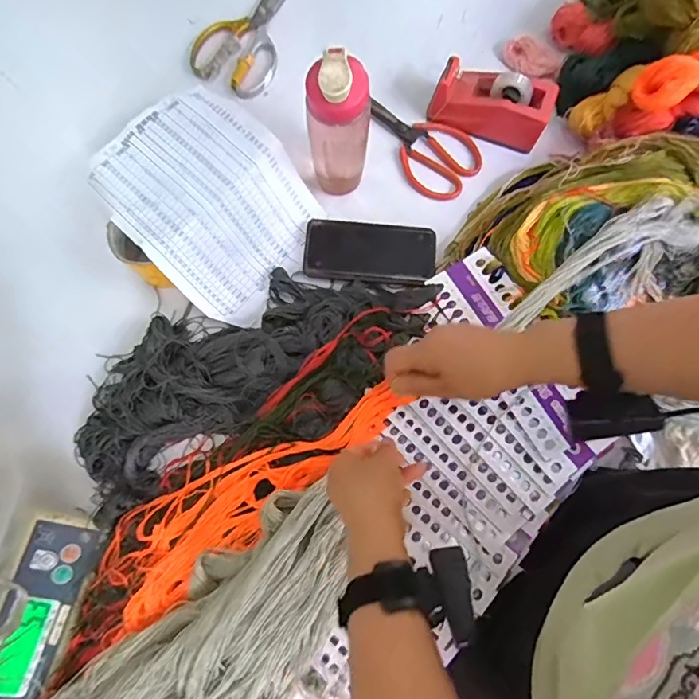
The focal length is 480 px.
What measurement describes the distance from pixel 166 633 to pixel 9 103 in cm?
73.7

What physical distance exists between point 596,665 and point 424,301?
401mm

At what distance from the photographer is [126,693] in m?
0.467

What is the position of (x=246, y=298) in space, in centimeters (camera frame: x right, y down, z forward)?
(-13.0, -6.5, 61.0)

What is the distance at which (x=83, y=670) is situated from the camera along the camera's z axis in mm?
482

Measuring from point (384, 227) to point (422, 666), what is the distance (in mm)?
481

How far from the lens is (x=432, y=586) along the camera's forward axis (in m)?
0.387

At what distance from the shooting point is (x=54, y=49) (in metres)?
0.728

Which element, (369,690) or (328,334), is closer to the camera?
(369,690)

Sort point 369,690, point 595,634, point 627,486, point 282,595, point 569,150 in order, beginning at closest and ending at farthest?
point 595,634
point 369,690
point 282,595
point 627,486
point 569,150

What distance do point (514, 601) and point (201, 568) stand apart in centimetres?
32.4

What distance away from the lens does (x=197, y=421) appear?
0.561 metres

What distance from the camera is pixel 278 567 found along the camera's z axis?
1.606ft

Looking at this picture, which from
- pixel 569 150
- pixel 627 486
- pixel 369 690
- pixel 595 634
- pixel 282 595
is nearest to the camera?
pixel 595 634

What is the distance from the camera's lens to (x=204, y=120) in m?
0.592

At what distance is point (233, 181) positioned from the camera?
1.871ft

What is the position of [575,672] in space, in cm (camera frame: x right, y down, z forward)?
(12.3, 17.5, 26.3)

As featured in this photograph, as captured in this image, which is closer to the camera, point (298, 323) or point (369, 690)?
point (369, 690)

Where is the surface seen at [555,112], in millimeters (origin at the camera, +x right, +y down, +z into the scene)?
(285, -328, 671)

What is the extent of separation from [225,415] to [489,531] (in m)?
0.320

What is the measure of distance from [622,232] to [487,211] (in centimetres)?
16.6

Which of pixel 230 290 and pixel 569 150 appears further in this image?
pixel 569 150

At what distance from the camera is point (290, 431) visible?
1.821 ft
